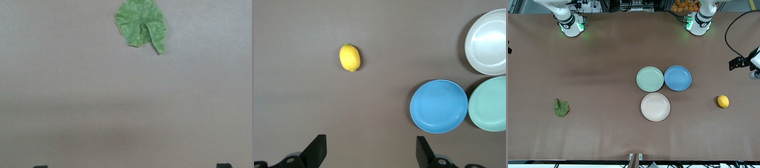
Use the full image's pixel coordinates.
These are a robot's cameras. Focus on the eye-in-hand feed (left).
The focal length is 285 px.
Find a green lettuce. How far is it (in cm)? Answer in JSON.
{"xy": [143, 23], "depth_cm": 65.0}
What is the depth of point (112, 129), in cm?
66.1
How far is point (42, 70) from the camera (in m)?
0.660
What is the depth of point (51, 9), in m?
0.655
